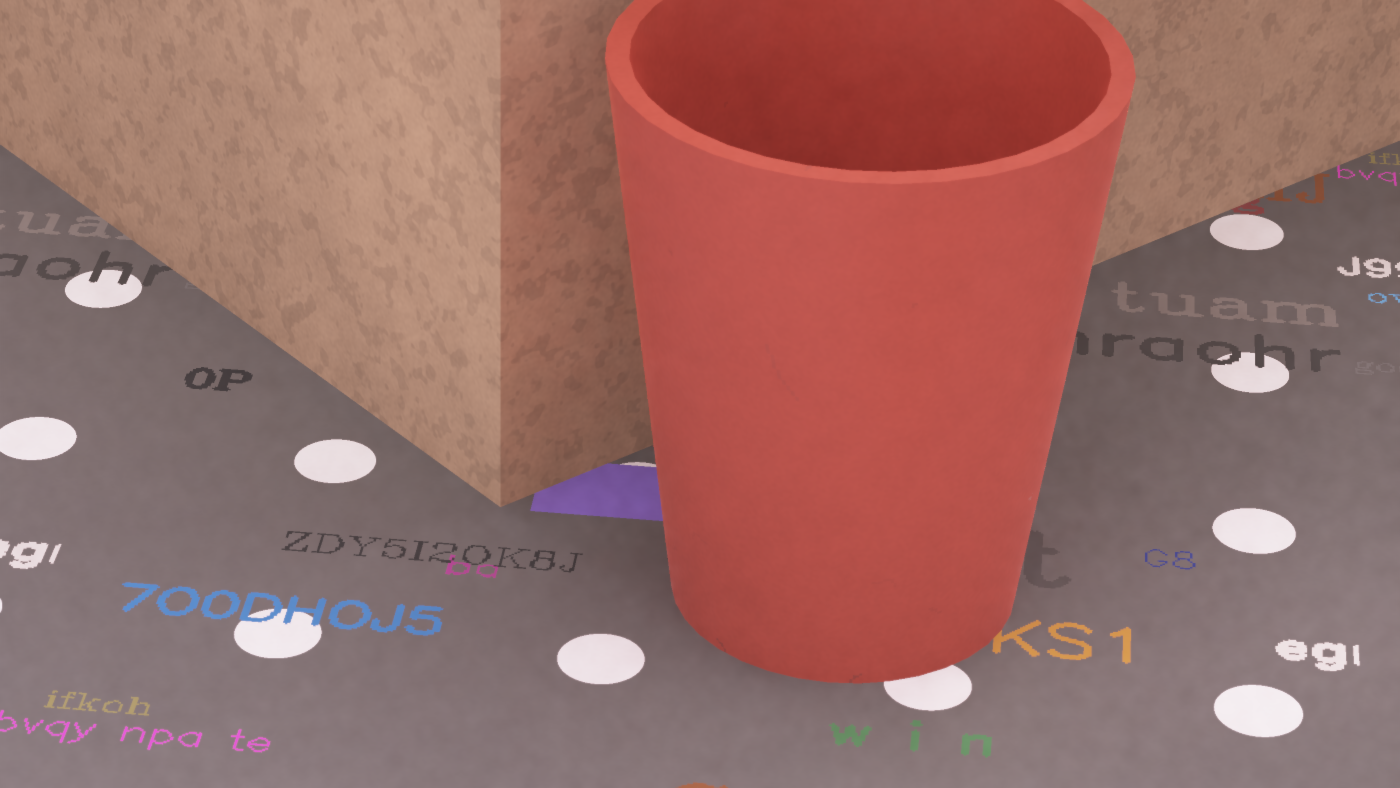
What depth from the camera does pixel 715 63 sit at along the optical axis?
0.535 m

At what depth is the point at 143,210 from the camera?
62.1cm

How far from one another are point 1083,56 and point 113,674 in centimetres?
14.7

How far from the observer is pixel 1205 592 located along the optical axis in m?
0.552

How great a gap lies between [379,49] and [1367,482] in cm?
15.0

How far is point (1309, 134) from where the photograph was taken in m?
0.649

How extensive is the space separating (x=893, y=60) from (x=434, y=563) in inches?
3.59

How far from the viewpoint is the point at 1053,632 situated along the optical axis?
1.783 feet

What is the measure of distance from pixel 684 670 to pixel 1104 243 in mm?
127

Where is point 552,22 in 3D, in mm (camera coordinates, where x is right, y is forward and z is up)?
(-19, 533, 48)

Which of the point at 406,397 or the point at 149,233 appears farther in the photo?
the point at 149,233

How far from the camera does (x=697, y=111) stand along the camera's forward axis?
0.535 meters

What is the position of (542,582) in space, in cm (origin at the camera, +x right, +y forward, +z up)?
(-2.1, 55.0, -2.5)

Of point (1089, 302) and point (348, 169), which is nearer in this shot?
point (348, 169)

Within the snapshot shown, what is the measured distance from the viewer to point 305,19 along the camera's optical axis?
0.566 meters

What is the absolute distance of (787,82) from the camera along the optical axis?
542mm

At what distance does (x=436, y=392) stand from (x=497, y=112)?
5.1 cm

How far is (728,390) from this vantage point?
509 mm

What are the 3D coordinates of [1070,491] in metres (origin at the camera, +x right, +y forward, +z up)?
(0.051, 0.573, -0.014)

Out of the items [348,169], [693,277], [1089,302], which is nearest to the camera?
[693,277]

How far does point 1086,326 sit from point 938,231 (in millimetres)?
127

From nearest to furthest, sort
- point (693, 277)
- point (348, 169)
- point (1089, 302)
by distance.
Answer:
point (693, 277) → point (348, 169) → point (1089, 302)

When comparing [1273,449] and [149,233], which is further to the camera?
[149,233]
